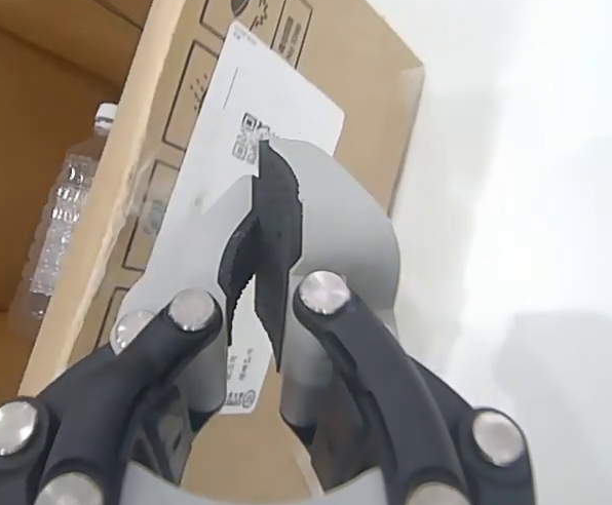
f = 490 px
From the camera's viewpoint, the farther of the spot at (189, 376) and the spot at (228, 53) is the spot at (228, 53).
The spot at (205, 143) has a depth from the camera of 15.1 centimeters.
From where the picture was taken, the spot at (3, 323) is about 36.6 centimeters away.
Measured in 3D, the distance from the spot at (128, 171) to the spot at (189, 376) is 7.5 centimeters.
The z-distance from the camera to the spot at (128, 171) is 13.5 centimeters.
